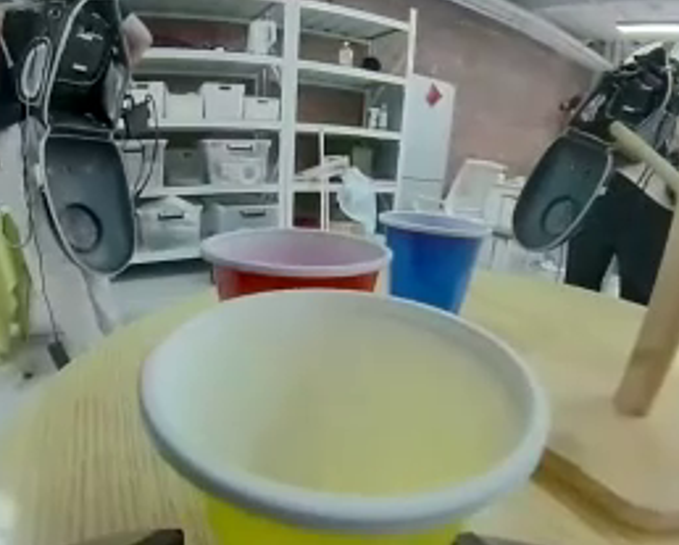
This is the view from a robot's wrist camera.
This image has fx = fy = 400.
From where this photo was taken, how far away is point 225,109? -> 2.65 m
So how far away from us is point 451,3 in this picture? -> 4.13 m
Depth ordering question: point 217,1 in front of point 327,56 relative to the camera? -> yes
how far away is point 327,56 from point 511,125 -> 2.79 m
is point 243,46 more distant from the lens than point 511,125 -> no
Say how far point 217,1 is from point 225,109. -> 0.82 m
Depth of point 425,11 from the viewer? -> 3.99 m
